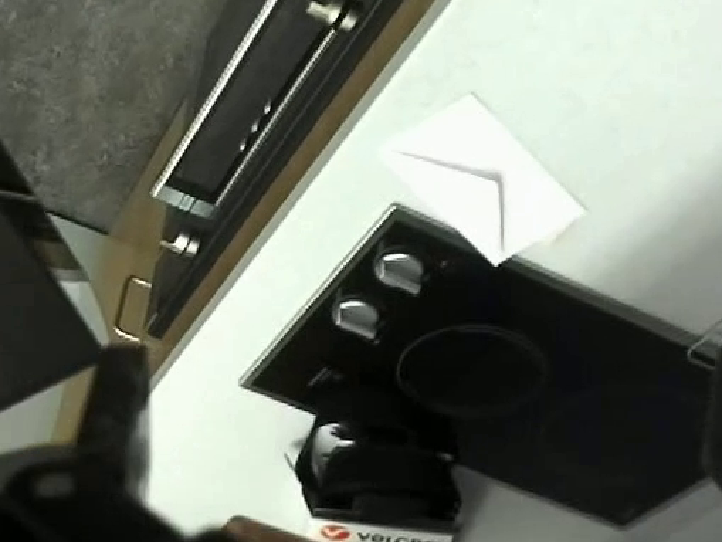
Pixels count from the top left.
distance camera the cooktop at (485, 365)
Answer:
approx. 101.6 cm
Please estimate how far the spot at pixel (118, 250) lies from the cooktop at (485, 365).
Answer:
approx. 95.1 cm
The spot at pixel (0, 102) farther than the spot at pixel (182, 158) by?
Answer:
approx. 63.6 cm
Depth estimate for the spot at pixel (657, 402), please.
Answer:
approx. 104.4 cm
how far away is the spot at pixel (118, 250) from the camera in this shot
Answer:
approx. 178.7 cm
Estimate depth: the spot at pixel (430, 190).
Answer:
approx. 87.2 cm
Depth-wise, how much farther is the spot at pixel (675, 478) than the spot at pixel (526, 33)?
Answer:
approx. 35.8 cm
